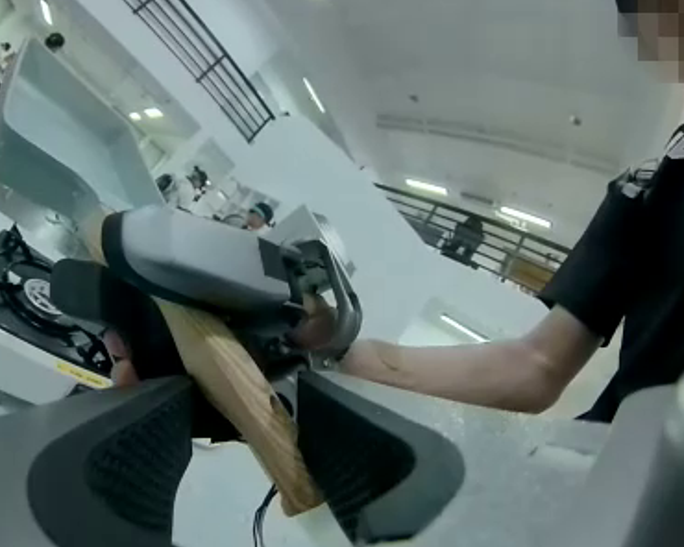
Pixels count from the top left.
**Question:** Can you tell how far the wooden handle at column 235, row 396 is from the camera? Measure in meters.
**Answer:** About 0.10 meters.

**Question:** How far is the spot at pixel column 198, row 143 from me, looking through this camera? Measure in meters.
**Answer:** About 3.98 meters.

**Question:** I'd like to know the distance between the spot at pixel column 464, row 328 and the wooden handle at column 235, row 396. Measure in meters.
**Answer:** About 4.85 meters.

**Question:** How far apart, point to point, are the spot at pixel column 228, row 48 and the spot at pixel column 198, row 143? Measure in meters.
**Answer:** About 1.87 meters.

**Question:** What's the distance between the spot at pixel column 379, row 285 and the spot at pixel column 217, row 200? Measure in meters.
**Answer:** About 2.72 meters.

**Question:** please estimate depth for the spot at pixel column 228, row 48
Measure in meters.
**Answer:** About 3.71 meters.

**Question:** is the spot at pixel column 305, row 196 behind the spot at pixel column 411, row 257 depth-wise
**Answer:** Yes.

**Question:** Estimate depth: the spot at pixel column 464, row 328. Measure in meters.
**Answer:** About 4.48 meters.

